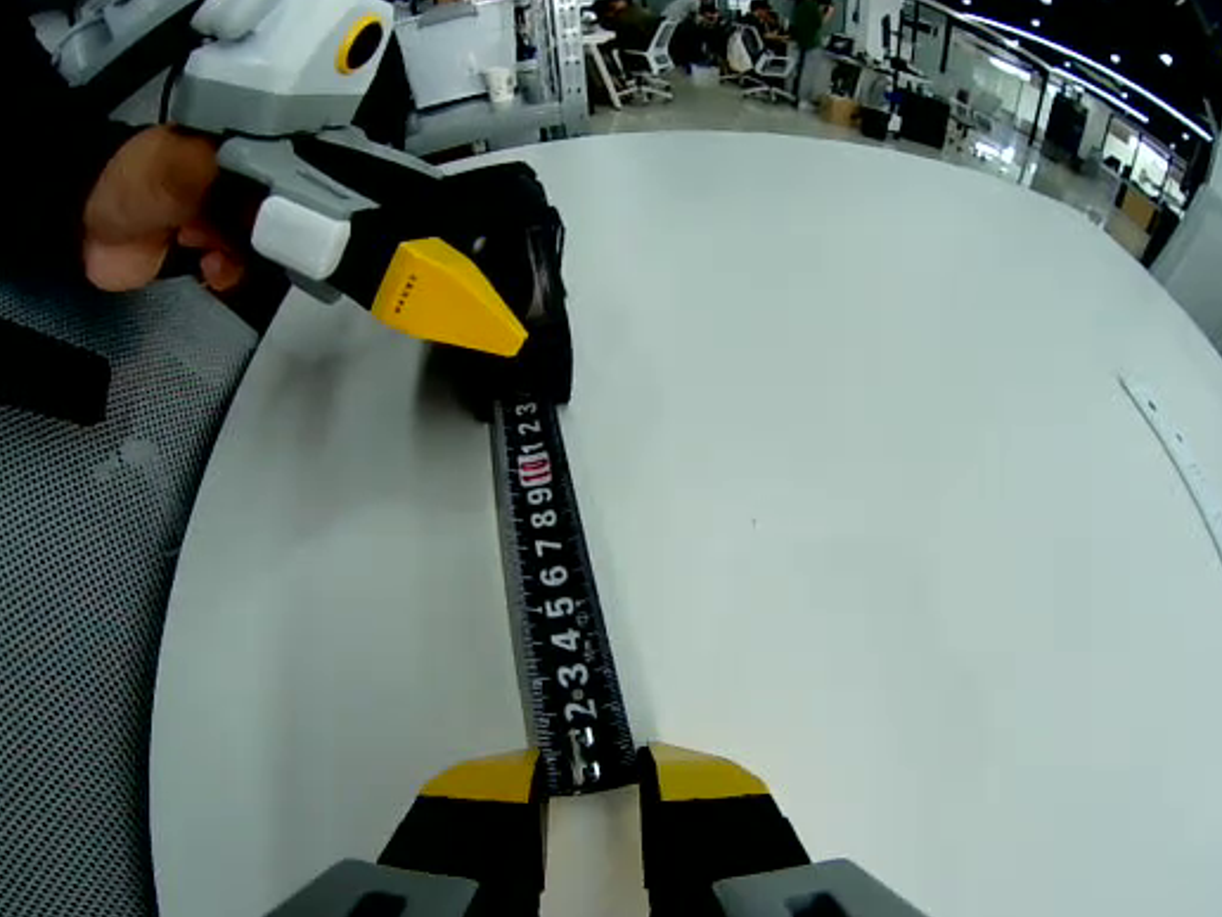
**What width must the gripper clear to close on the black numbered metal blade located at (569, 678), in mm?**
25 mm

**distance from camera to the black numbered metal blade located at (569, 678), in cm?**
12.4 cm

